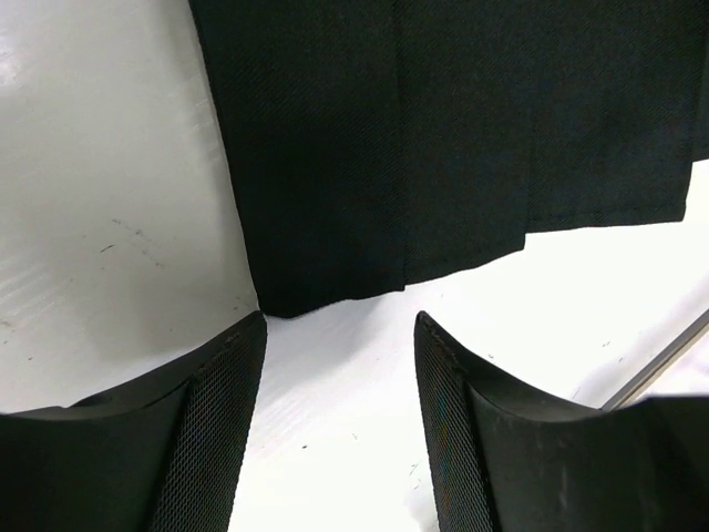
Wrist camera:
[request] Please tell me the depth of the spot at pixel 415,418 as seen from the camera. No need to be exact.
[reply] 23 centimeters, roughly.
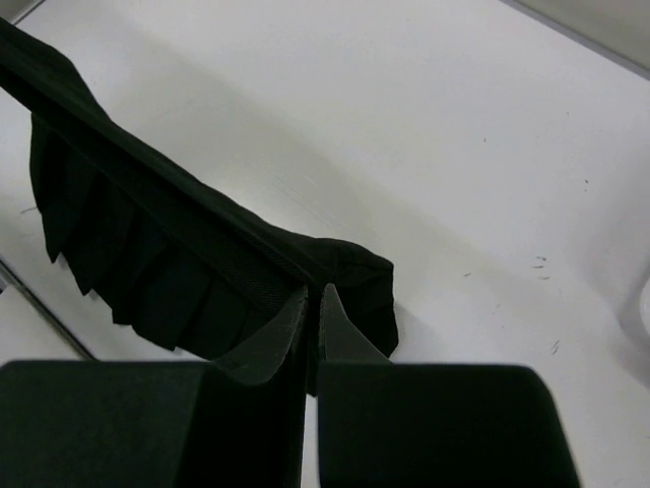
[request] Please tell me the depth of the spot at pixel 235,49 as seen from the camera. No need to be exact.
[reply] 56 centimeters, roughly.
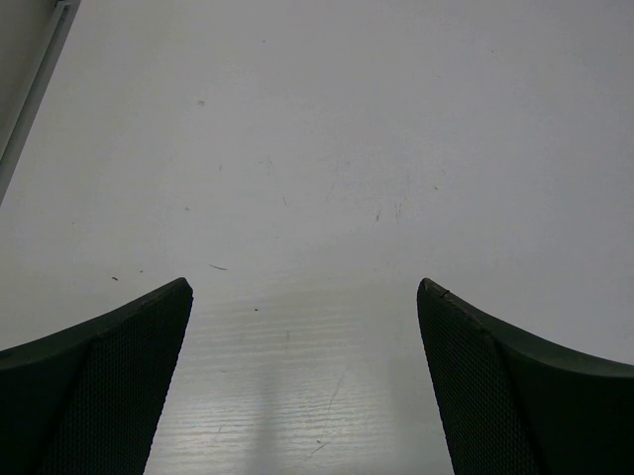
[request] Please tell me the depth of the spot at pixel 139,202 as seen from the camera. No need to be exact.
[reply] 30 centimeters, roughly.
